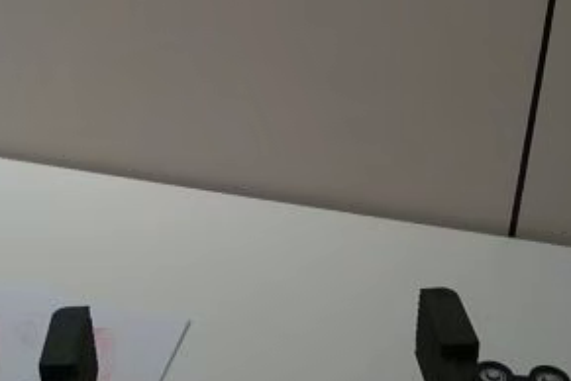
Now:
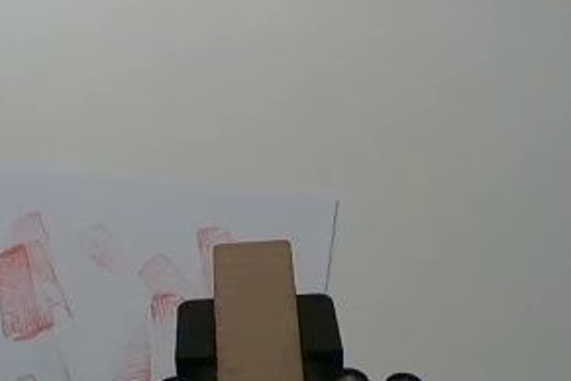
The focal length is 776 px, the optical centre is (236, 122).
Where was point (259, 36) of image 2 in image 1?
[161, 225]
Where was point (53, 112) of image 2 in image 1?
[13, 255]
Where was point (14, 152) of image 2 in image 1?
out of view
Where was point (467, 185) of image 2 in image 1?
[271, 320]
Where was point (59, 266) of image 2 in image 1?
out of view
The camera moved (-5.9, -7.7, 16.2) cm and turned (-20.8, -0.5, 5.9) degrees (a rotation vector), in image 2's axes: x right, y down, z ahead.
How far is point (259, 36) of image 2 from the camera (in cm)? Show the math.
In image 1: (161, 225)
Lens distortion: small
Corrected for the turn = (161, 225) rotated by (20.8, 0.5, -5.9) degrees = (163, -53)
Parallax in x = 163 - 259 = -96 px
Pixels from centre = 163 - 236 = -73 px
Depth = (focal length * move right - pixels from centre * move ahead) / parallax = (776 * (-5.9) - (-73) * 16.2) / (-96) = (-4578.4 - (-1182.6)) / (-96) = -3395.8 / (-96) = 35.4 cm
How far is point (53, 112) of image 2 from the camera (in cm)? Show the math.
In image 1: (13, 255)
Lens distortion: small
Corrected for the turn = (13, 255) rotated by (20.8, 0.5, -5.9) degrees = (21, -7)
Parallax in y = -7 - 112 = -119 px
Pixels from centre = -7 - 122 = -129 px
Depth = (focal length * move down - pixels from centre * move ahead) / parallax = (776 * (-7.7) - (-129) * 16.2) / (-119) = (-5975.2 - (-2089.8)) / (-119) = -3885.4 / (-119) = 32.7 cm
